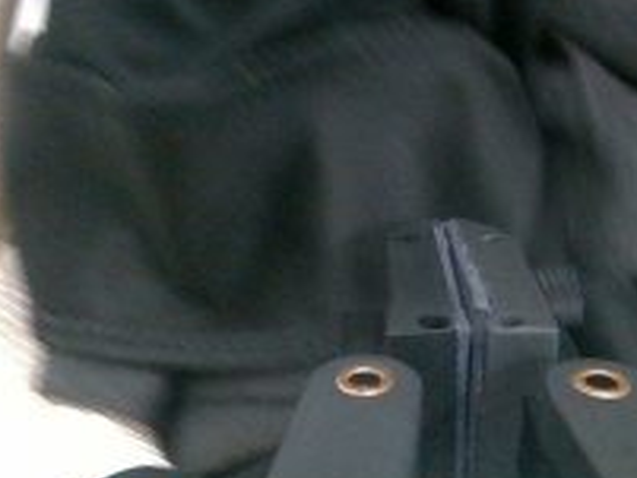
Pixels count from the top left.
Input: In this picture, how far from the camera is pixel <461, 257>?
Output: around 11.0 cm
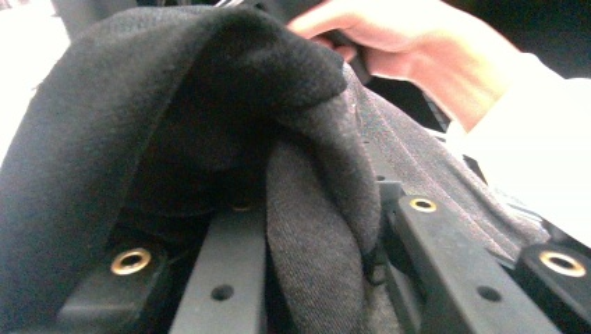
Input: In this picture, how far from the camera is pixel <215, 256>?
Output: around 6.4 cm
